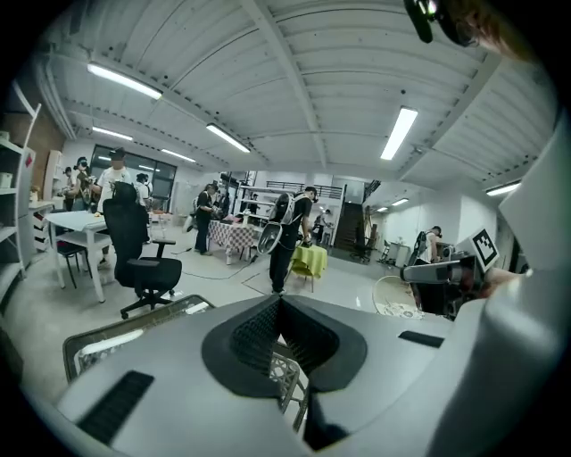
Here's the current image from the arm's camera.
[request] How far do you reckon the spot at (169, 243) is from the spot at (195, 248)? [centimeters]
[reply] 170.5 centimeters
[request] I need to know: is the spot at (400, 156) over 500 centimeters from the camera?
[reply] No
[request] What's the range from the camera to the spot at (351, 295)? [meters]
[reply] 2.079 meters
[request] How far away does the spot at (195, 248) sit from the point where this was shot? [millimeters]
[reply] 2645 millimeters
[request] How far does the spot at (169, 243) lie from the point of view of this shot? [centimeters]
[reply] 113.6 centimeters
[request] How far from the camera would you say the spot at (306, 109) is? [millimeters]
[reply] 1505 millimeters
